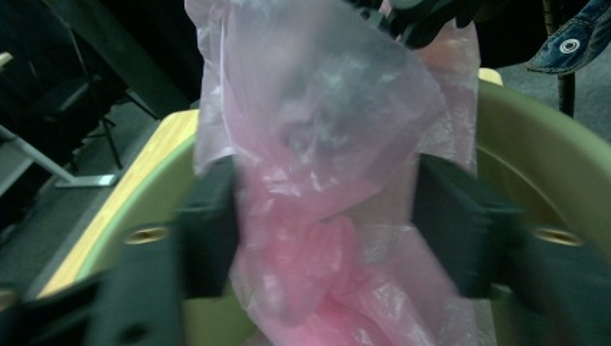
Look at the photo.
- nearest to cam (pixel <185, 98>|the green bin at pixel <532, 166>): The green bin at pixel <532, 166>.
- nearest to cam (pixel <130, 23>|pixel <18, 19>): Pixel <130, 23>.
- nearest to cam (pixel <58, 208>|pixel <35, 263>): Pixel <35, 263>.
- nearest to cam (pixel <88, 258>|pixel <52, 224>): Pixel <88, 258>.
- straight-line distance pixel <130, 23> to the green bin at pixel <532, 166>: 5.1 ft.
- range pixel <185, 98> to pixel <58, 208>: 3.3 ft.
